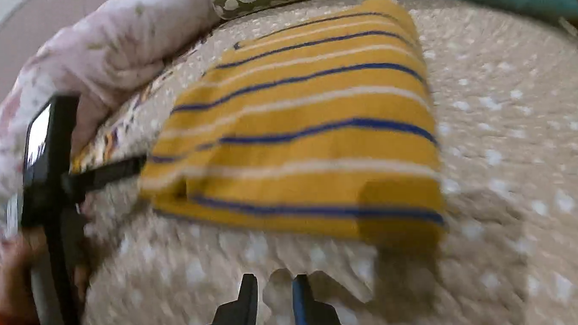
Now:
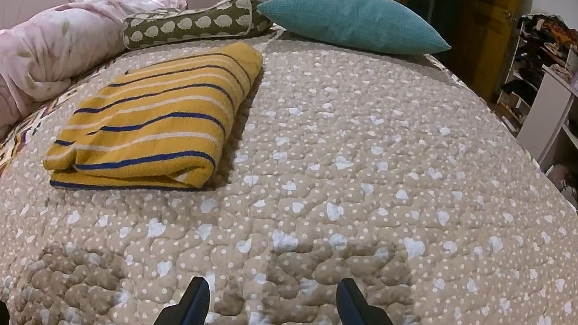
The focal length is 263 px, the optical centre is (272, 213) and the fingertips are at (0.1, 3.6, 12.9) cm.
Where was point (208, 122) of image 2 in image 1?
[422, 141]
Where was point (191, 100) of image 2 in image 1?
[378, 94]
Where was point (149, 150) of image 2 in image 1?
[325, 192]
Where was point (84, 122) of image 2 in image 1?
[190, 125]
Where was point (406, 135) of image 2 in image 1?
out of view
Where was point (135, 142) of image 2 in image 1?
[291, 170]
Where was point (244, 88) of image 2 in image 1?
[424, 65]
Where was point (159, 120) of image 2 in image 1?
[329, 132]
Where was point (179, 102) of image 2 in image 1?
[357, 98]
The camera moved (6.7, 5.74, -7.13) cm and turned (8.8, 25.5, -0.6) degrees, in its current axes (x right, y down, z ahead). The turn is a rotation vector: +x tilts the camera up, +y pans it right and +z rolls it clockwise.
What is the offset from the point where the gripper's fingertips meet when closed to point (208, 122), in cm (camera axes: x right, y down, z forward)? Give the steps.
In image 1: (422, 141)
Lens distortion: too large to triangulate
Estimated depth ≈ 19.7 cm
Right of the camera ≈ -5.1 cm
Down from the camera ≈ -7.3 cm
Offset = (right, down, depth) - fingertips = (-5.1, -7.3, 19.7) - (0.1, 3.6, 12.9) = (-5.2, -10.9, 6.8) cm
Between the fingers? no
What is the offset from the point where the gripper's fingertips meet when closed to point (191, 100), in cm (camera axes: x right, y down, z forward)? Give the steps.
In image 1: (378, 94)
Lens distortion: too large to triangulate
Estimated depth ≈ 20.8 cm
Right of the camera ≈ -7.1 cm
Down from the camera ≈ -10.0 cm
Offset = (right, down, depth) - fingertips = (-7.1, -10.0, 20.8) - (0.1, 3.6, 12.9) = (-7.2, -13.6, 7.9) cm
Between the fingers? no
